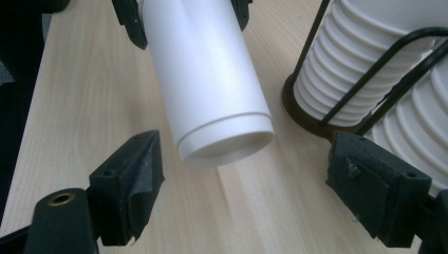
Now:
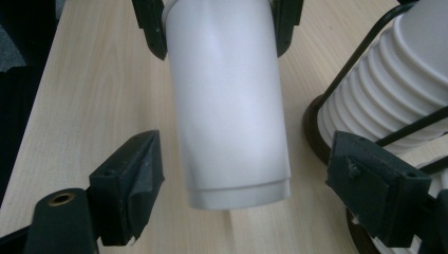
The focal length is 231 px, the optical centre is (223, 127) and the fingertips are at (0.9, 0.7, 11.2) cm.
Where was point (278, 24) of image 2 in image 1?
[235, 3]
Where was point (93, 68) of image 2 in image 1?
[83, 70]
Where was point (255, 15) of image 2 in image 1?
out of view
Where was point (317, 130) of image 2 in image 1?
[294, 101]
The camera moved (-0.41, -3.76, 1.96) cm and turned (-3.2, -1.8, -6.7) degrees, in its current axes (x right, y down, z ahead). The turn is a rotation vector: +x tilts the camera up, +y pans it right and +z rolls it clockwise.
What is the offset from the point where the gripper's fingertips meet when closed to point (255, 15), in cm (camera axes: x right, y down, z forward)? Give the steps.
In image 1: out of view, so can't triangulate
Depth ≈ 11.4 cm
Right of the camera = (x - centre x) * depth / focal length = (255 - 223) * 11.4 / 231 = 1.6 cm
Down from the camera = (y - centre y) * depth / focal length = (15 - 127) * 11.4 / 231 = -5.5 cm
From the fingertips = (right, down, depth) - fingertips = (1.6, -5.5, 11.4) - (0.9, 0.7, 11.2) = (0.7, -6.2, 0.2) cm
Would closing now pinch that exact spot? no
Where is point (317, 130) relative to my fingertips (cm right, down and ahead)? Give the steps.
In image 1: (294, 101)
Lens distortion: small
Corrected for the turn = (294, 101) rotated by (3.2, 1.8, 6.7) degrees = (306, 97)
Parallax in y = 97 - 130 = -33 px
Pixels from centre = 97 - 127 = -30 px
Depth = (focal length * move down - pixels from centre * move ahead) / parallax = (231 * (-3.76) - (-30) * 1.96) / (-33) = (-868.56 - (-58.8)) / (-33) = -809.76 / (-33) = 24.5 cm
Right of the camera = (x - centre x) * depth / focal length = (317 - 223) * 24.5 / 231 = 10.0 cm
Down from the camera = (y - centre y) * depth / focal length = (130 - 127) * 24.5 / 231 = 0.3 cm
From the fingertips = (right, down, depth) - fingertips = (10.0, 0.3, 24.5) - (0.9, 0.7, 11.2) = (9.1, -0.4, 13.3) cm
Would closing now pinch that exact spot? no
